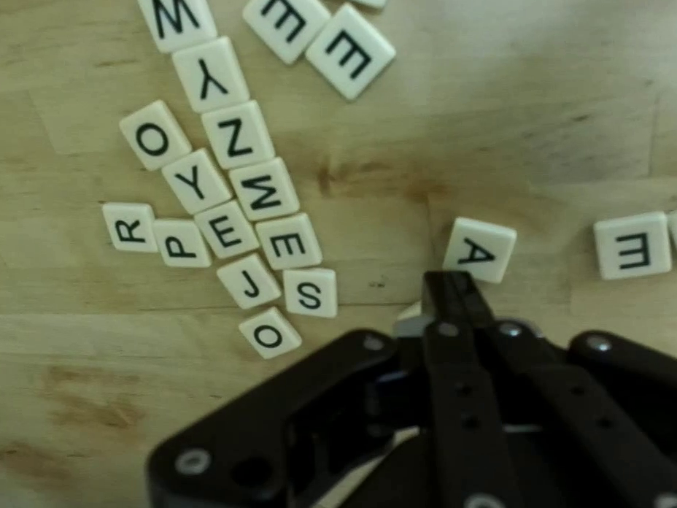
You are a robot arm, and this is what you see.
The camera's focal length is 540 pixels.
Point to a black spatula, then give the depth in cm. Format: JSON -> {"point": null, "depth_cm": null}
Work out how far the block at (481, 249) is from the camera's viewpoint. [cm] Format: JSON -> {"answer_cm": 16.8}
